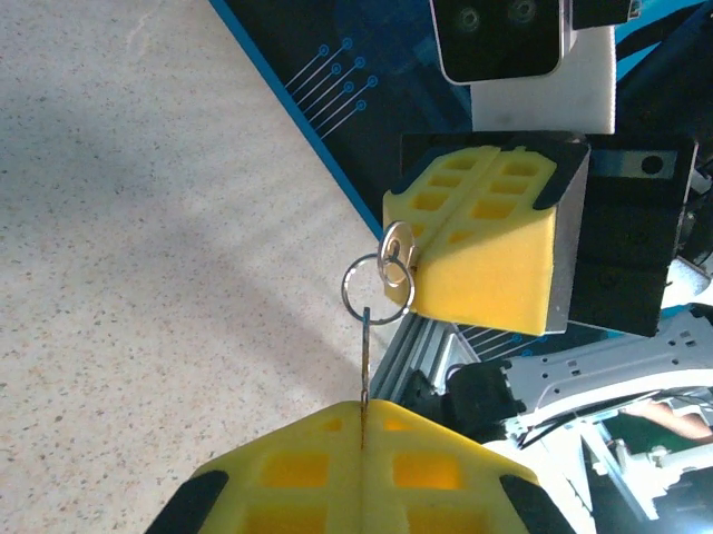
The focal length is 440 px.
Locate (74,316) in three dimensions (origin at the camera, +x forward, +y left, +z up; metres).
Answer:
(0.311, 0.200, -0.036)

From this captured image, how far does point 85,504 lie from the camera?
263 mm

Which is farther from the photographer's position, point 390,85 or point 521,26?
point 390,85

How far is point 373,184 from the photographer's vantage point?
0.821m

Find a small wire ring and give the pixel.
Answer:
(377, 292)

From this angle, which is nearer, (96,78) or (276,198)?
(96,78)

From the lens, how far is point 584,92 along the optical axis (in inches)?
6.10

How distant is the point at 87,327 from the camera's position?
31.4 centimetres

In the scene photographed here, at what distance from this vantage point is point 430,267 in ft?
0.379

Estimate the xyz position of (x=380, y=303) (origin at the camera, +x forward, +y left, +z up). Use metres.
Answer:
(0.677, -0.042, -0.056)

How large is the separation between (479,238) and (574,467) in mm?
1155

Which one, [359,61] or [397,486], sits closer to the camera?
[397,486]

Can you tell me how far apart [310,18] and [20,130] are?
576mm

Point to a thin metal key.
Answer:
(363, 361)

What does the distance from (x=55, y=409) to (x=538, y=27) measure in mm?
331

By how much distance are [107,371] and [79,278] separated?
0.243 ft

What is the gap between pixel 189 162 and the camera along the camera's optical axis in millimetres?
487

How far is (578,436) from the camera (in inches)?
47.15

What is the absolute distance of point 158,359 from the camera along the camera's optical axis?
1.135 feet
